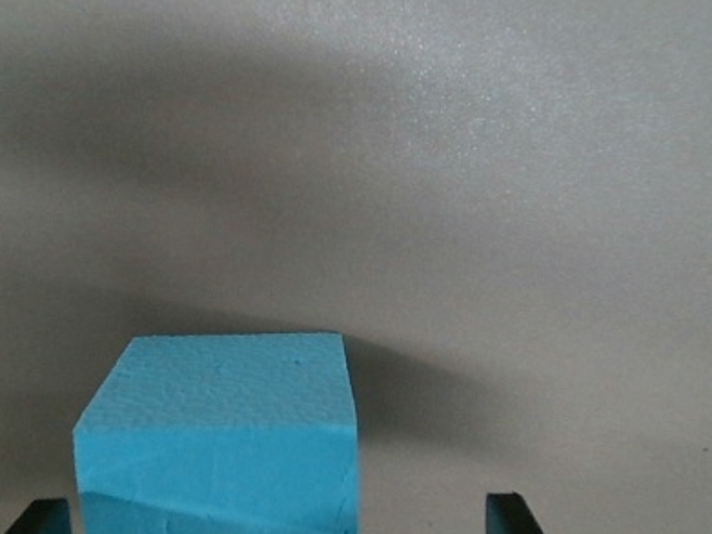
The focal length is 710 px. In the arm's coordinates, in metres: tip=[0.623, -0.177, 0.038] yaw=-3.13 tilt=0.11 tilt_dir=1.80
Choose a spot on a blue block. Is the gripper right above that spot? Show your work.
Blue block: pixel (219, 462)
Spot straight below the gripper: (280, 503)
Gap right in the picture ≈ -0.012 m
Gap up in the picture ≈ 0.020 m
Picture right, in the arm's axes = (cos(yaw), sin(yaw)) = (cos(-3.13), sin(-3.13)) = (-1.000, -0.012)
Picture up, in the arm's axes = (-sin(yaw), cos(yaw)) = (0.012, -1.000)
Move = gap right × picture right + gap up × picture up = -0.012 × (-1.000, -0.012) + 0.020 × (0.012, -1.000) = (0.012, -0.020) m
New position = tip + move = (0.623, -0.177) + (0.012, -0.020) = (0.635, -0.197) m
Distance to move = √(0.012² + (-0.020)²) = 0.023 m
Lined up (within 0.02 m)? 0.023 ≥ 0.02, so no
